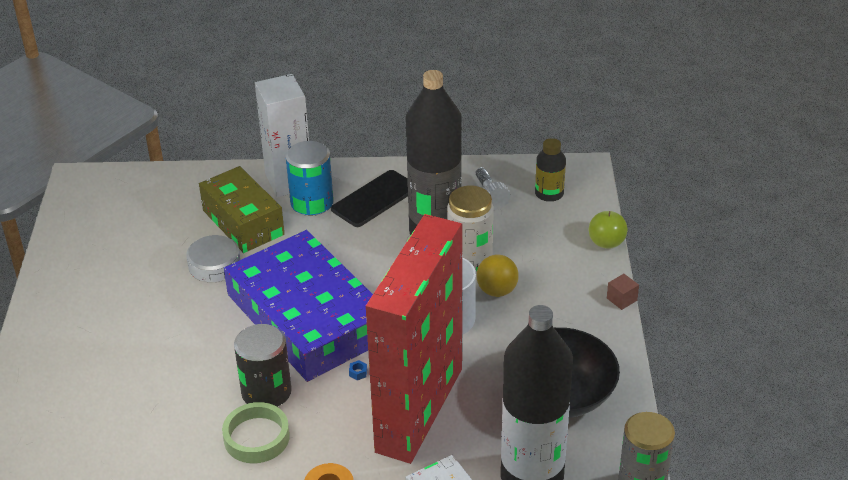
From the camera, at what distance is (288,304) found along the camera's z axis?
209.8 centimetres

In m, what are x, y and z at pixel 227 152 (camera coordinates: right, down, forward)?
(-0.509, -0.227, 3.574)

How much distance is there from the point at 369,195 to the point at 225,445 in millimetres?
590

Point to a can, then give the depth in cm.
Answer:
(309, 178), 229.2 cm

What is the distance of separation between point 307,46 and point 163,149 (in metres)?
0.590

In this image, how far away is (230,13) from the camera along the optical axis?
4089 mm

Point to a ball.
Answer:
[497, 275]

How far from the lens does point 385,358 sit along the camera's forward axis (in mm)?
1813

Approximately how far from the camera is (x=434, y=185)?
7.211 feet

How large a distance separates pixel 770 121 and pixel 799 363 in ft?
2.912

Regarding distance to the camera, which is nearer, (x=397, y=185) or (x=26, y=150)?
(x=397, y=185)

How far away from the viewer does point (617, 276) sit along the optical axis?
222.2 cm

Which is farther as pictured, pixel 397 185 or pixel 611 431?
pixel 397 185

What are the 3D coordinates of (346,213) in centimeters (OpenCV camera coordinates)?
(-13.1, -4.5, 234.0)

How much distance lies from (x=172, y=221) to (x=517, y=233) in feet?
1.919

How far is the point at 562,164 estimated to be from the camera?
2326mm

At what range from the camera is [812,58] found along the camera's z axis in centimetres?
385.8

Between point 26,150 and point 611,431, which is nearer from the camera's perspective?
point 611,431

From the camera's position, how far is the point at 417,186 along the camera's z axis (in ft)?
7.256
